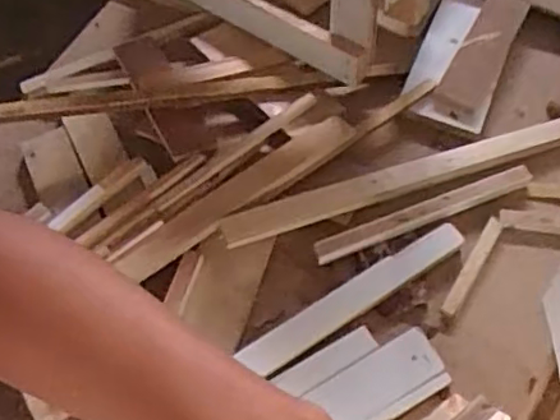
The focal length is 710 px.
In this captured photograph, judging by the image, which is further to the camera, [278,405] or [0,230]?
[0,230]

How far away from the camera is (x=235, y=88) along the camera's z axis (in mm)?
814

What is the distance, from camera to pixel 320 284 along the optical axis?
2.359ft

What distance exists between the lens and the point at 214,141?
2.635 feet

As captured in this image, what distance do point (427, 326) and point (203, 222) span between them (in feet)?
0.80

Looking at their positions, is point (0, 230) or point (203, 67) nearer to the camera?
point (0, 230)

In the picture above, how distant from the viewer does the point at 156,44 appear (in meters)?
0.89

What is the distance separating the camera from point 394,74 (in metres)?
0.83

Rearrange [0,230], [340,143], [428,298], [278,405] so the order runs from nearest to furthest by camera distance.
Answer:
[278,405]
[0,230]
[428,298]
[340,143]

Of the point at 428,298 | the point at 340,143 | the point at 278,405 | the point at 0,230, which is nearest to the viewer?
the point at 278,405

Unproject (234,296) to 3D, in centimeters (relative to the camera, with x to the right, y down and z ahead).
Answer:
(-4.5, 8.5, 71.6)

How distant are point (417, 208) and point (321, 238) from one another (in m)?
0.11

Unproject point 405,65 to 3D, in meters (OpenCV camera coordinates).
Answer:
(0.151, -0.173, 0.838)

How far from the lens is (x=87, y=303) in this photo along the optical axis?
1.283ft

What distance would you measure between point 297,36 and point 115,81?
0.23 m

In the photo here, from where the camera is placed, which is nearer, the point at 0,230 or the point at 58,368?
the point at 58,368

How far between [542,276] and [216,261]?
325 mm

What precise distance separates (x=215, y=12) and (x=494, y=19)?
13.80 inches

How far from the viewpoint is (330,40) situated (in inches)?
31.41

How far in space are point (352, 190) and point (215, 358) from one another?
0.40m

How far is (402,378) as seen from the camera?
26.40 inches

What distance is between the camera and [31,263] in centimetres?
40.5

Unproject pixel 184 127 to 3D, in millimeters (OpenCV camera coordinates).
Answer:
(-110, -96, 817)
